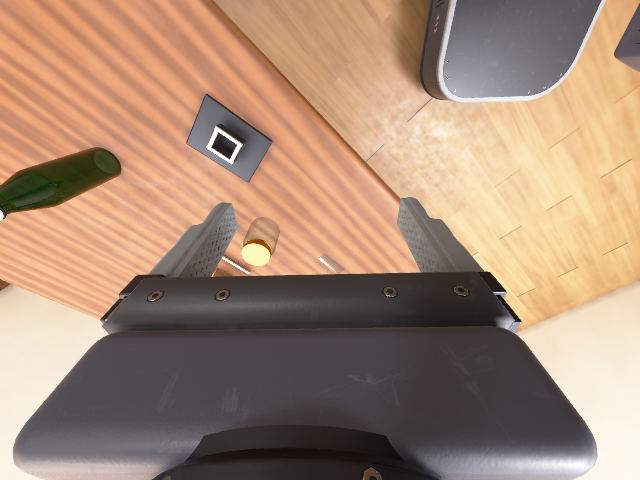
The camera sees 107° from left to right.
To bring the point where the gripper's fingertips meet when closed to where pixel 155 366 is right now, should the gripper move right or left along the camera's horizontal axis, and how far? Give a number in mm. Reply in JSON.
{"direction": "left", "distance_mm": 35}

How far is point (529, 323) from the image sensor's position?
79.35 inches

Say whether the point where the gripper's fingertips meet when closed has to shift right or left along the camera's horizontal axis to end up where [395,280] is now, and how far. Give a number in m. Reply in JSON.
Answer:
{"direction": "right", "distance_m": 0.026}

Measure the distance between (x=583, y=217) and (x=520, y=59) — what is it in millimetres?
1203

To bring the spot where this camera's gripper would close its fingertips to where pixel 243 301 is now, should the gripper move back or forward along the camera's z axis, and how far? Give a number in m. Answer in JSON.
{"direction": "back", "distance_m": 0.093}

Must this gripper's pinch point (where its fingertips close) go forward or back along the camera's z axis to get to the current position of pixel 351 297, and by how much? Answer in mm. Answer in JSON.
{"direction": "back", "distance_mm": 93}

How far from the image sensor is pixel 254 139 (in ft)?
1.446

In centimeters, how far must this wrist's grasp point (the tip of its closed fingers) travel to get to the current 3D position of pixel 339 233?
40.6

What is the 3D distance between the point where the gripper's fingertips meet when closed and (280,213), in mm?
385

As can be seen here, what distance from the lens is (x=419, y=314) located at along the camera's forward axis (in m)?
0.064

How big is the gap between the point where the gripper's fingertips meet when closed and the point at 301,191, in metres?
0.356

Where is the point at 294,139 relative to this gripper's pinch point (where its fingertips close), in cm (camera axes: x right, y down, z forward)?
(-4.5, -17.0, 28.5)

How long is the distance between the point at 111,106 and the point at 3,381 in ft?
6.634

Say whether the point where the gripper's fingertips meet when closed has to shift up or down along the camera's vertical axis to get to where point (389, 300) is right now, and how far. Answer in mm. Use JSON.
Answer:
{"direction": "down", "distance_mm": 36}

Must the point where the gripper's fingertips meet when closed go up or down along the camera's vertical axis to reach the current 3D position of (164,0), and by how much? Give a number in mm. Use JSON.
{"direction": "up", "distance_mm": 325}

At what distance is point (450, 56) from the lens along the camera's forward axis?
2.669 feet

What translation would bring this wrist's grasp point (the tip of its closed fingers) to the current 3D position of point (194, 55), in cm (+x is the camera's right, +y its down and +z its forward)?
(-19.6, -27.4, 21.6)

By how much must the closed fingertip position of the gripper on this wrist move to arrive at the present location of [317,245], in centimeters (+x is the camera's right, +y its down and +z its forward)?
(-0.4, 3.2, 42.2)

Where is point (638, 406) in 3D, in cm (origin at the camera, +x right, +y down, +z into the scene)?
(190.9, 99.8, 143.3)

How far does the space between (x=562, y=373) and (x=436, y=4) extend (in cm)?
242.7
